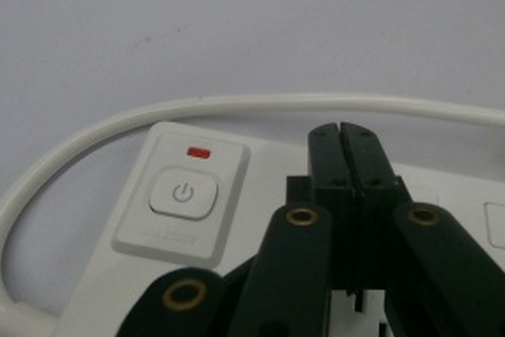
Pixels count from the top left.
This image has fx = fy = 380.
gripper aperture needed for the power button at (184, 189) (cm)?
1.8 cm
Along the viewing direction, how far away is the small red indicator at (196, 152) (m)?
Roughly 0.114 m.
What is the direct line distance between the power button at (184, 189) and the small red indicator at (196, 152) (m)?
That's roughly 0.012 m.
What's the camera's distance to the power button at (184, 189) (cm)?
10.7 cm.
